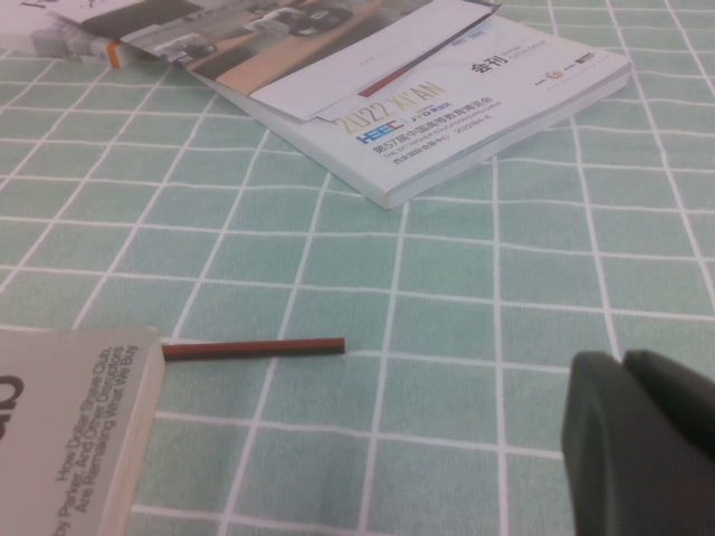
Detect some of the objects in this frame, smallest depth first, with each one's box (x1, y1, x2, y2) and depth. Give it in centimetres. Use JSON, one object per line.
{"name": "white book", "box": [0, 328, 164, 536], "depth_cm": 24.7}
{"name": "brown stick", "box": [163, 337, 345, 362], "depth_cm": 28.8}
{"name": "white book", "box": [199, 16, 630, 208], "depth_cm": 43.3}
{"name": "brochure with car picture", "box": [51, 0, 497, 121], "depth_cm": 46.4}
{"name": "white book", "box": [0, 0, 142, 68], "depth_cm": 54.0}

